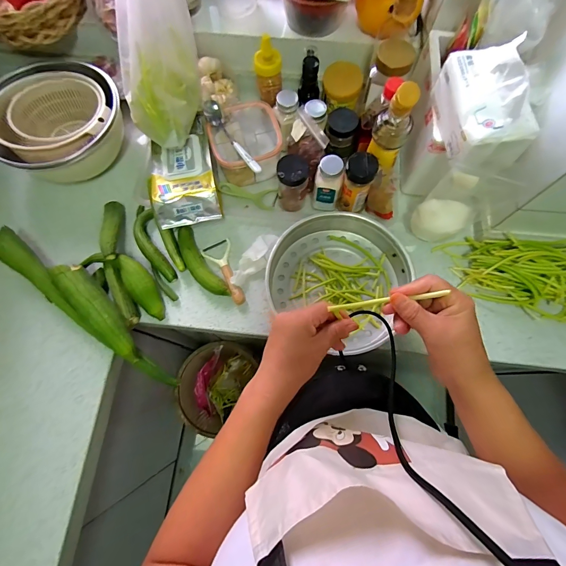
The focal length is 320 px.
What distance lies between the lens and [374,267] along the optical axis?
2.055 feet

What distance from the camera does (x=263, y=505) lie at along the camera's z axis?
25.3 centimetres

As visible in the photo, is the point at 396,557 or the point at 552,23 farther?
the point at 552,23

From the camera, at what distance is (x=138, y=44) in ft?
1.650

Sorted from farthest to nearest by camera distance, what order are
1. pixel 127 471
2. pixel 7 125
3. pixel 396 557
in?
pixel 127 471 → pixel 7 125 → pixel 396 557

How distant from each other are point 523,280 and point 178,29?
2.422 ft

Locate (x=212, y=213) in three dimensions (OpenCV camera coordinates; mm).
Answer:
(-129, -127, 590)

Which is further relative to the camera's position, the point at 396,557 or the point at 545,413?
the point at 545,413

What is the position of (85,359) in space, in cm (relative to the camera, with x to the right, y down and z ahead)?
(-36.5, 14.0, 59.6)

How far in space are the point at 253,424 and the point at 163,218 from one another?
412mm

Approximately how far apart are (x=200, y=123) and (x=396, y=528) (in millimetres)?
699

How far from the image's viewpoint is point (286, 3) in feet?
2.108

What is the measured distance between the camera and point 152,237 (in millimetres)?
667

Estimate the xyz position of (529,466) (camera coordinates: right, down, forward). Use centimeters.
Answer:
(22.8, 17.0, 29.9)

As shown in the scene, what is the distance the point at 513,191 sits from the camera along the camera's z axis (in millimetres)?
562

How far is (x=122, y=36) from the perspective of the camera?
528 millimetres

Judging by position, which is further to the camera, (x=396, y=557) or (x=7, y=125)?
(x=7, y=125)

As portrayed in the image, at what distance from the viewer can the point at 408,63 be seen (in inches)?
21.62

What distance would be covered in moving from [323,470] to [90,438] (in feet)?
1.629

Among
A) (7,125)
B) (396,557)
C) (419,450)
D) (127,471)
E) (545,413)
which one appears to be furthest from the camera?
(127,471)

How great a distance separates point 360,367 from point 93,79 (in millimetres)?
741

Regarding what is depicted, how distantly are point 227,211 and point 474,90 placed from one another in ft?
1.509

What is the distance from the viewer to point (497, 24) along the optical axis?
0.508 metres
